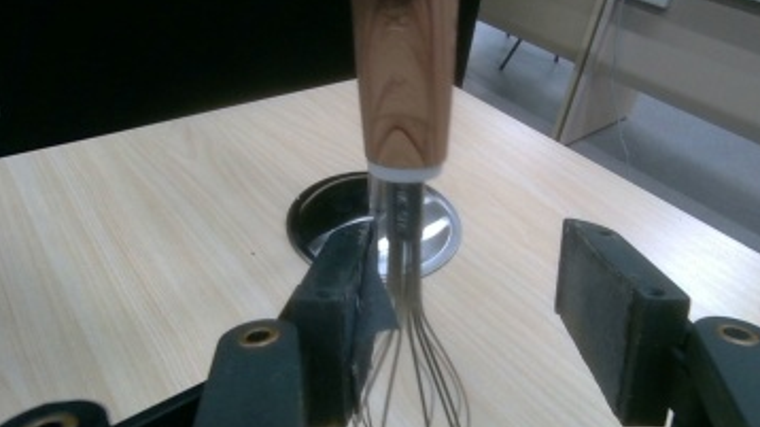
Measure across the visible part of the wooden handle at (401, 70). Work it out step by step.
Actual size: about 2.1 cm
Endpoints: (357, 70), (453, 70)
Size in pixels = 453 - 357 = 96 px
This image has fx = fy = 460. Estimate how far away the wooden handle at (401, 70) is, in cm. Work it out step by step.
Depth = focal length * actual size / size in pixels = 460 * 2.1 / 96 = 10.1 cm
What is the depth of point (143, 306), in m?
0.306
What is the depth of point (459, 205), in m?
0.436
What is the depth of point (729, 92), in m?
1.379
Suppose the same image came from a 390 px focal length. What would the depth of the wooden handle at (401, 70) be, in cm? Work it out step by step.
Depth = focal length * actual size / size in pixels = 390 * 2.1 / 96 = 8.5 cm
